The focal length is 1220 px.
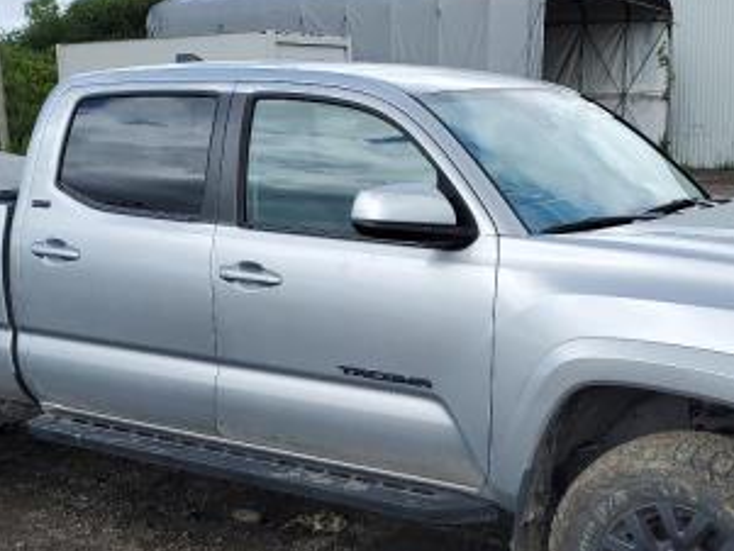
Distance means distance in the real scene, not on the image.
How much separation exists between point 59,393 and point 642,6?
21.1m

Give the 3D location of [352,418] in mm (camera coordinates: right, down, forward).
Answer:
(-48, 470, 4003)

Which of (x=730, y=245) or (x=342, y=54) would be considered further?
(x=342, y=54)

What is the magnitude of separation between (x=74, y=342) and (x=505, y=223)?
1915 mm

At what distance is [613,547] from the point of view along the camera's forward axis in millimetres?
3466

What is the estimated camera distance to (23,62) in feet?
90.8

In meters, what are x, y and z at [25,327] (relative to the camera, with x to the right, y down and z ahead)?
(-1.36, 0.21, 4.93)

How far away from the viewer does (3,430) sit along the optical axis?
6.57 meters

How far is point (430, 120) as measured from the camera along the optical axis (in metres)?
4.01

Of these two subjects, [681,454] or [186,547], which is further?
[186,547]

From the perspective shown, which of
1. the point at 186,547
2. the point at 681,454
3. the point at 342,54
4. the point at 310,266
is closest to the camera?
the point at 681,454

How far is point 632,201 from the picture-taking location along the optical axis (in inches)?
168

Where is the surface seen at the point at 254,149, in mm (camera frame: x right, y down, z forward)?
(-395, -440, 4415)

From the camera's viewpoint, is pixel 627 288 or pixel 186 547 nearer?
pixel 627 288

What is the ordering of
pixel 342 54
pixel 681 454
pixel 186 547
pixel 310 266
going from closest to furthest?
pixel 681 454 → pixel 310 266 → pixel 186 547 → pixel 342 54

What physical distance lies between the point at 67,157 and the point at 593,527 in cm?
264

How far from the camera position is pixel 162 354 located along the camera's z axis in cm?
454

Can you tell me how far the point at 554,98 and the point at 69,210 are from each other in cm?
193

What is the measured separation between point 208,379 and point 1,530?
4.58 feet

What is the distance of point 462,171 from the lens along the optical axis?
3871 mm

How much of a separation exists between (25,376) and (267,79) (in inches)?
62.6

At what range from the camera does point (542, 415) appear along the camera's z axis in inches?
140

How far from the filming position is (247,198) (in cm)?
436
